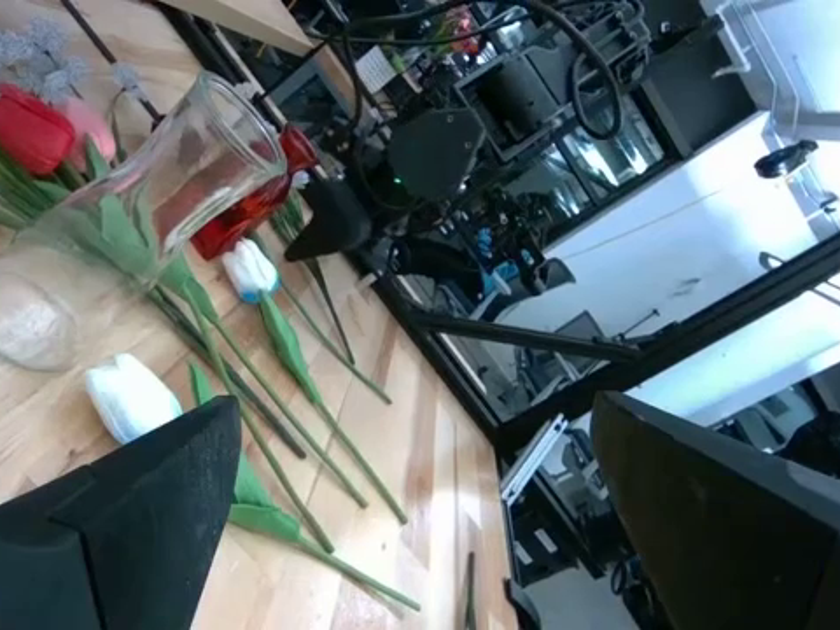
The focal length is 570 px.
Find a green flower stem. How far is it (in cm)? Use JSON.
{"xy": [279, 401], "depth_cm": 39.9}
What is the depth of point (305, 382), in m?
0.44
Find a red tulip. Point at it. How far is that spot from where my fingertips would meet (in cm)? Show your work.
Where the fingertips would meet: at (421, 419), depth ~ 11.0 cm
Red tulip: at (28, 128), depth ~ 28.9 cm
Forward = object depth - fingertip depth = 28.9 - 11.0 = 17.9 cm
Right of the fingertips ~ -18.5 cm
Down from the fingertips ~ -11.8 cm
Total distance = sqrt(forward**2 + right**2 + down**2) = sqrt(17.9**2 + (-18.5)**2 + (-11.8)**2) = 28.3 cm
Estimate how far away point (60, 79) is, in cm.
34.0
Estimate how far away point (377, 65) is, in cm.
226.2
